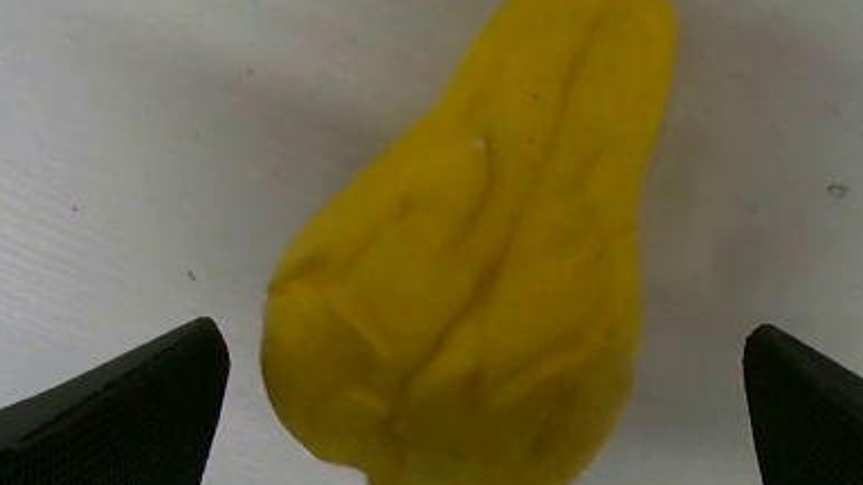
In the left-right direction, the yellow pear seen at <452, 310> is displaced from the claw by 0.3 cm left.
Looking through the camera, the yellow pear seen at <452, 310> is about 12.1 cm away.
